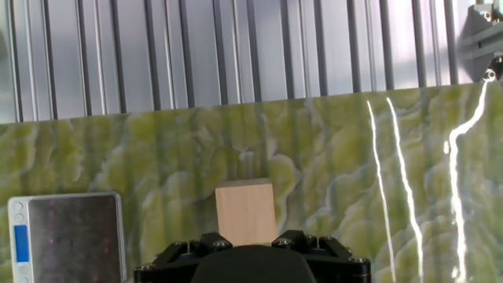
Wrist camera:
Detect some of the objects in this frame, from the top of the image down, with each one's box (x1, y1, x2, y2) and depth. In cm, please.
- wooden block: [215, 178, 277, 245], 36.6 cm
- silver digital scale: [8, 193, 127, 283], 40.1 cm

